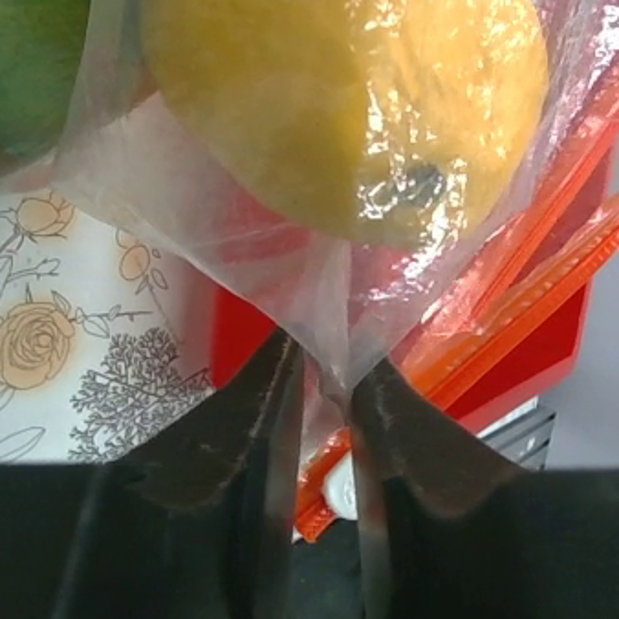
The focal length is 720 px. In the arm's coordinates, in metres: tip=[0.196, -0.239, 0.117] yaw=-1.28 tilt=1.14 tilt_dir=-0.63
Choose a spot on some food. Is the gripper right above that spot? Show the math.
Food: at (347, 39)
Going straight down, the gripper lands at: (15, 272)
Error right in the picture: about -0.036 m, ignoring height (the point only appears right of the landing spot because of the viewpoint)
Error up in the picture: about 0.061 m
Picture right, in the arm's axes = (cos(yaw), sin(yaw)) = (cos(-1.28), sin(-1.28)) = (0.287, -0.958)
Picture up, in the arm's axes = (-sin(yaw), cos(yaw)) = (0.958, 0.287)
Move = error right * picture right + error up * picture up = -0.036 * (0.287, -0.958) + 0.061 * (0.958, 0.287) = (0.048, 0.052) m
Goal = tip + move = (0.196, -0.239) + (0.048, 0.052) = (0.244, -0.187) m
Distance to move = sqrt(0.048^2 + 0.052^2) = 0.071 m
Lined up (within 0.02 m)? 0.071 >= 0.02, so no
